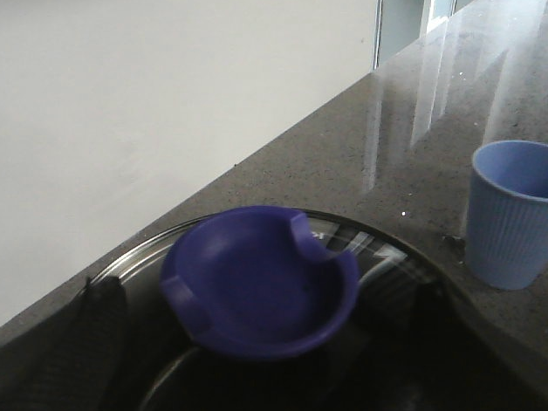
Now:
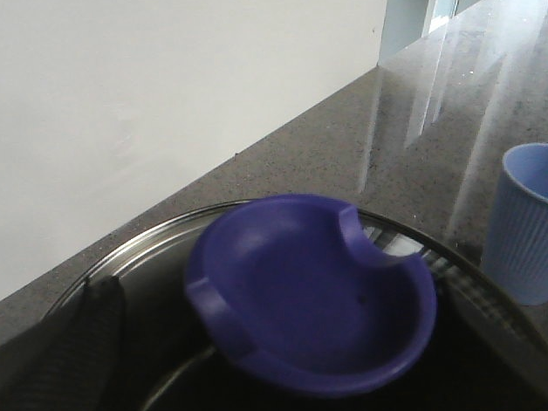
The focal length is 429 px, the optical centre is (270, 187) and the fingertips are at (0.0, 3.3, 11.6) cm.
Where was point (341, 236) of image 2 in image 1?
[293, 238]
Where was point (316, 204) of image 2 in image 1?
[272, 213]
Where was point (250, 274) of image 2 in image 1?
[217, 272]
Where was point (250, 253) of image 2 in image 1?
[217, 255]
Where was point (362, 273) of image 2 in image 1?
[307, 267]
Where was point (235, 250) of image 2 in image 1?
[204, 253]
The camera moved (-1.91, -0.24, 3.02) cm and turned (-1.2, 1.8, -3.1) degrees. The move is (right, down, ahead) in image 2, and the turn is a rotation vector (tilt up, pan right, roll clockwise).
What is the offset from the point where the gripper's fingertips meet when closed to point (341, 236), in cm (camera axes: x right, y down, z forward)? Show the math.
Match in image 1: (293, 238)
Lens distortion: small
Corrected for the turn = (293, 238) rotated by (1.2, -1.8, 3.1) degrees = (277, 230)
Parallax in x = 277 - 341 = -64 px
Pixels from centre = 277 - 270 = 7 px
Depth = (focal length · move right - pixels from centre · move ahead) / parallax = (429 · (-1.91) - 7 · 3.02) / (-64) = (-819.39 - 21.14) / (-64) = -840.53 / (-64) = 13.1 cm
Right of the camera = (x - centre x) · depth / focal length = (341 - 270) · 13.1 / 429 = 2.2 cm
Down from the camera = (y - centre y) · depth / focal length = (236 - 187) · 13.1 / 429 = 1.5 cm
From the fingertips = (right, down, depth) - fingertips = (2.2, 1.5, 13.1) - (0.0, 3.3, 11.6) = (2.2, -1.8, 1.5) cm
Is that point where the fingertips would close? no
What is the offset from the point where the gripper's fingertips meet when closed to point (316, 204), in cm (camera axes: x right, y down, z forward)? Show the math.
Match in image 1: (272, 213)
Lens distortion: small
Corrected for the turn = (272, 213) rotated by (1.2, -1.8, 3.1) degrees = (257, 204)
Parallax in x = 257 - 316 = -59 px
Pixels from centre = 257 - 270 = -13 px
Depth = (focal length · move right - pixels from centre · move ahead) / parallax = (429 · (-1.91) - (-13) · 3.02) / (-59) = (-819.39 - (-39.26)) / (-59) = -780.13 / (-59) = 13.2 cm
Right of the camera = (x - centre x) · depth / focal length = (316 - 270) · 13.2 / 429 = 1.4 cm
Down from the camera = (y - centre y) · depth / focal length = (204 - 187) · 13.2 / 429 = 0.5 cm
From the fingertips = (right, down, depth) - fingertips = (1.4, 0.5, 13.2) - (0.0, 3.3, 11.6) = (1.4, -2.8, 1.6) cm
Is that point where the fingertips would close? no
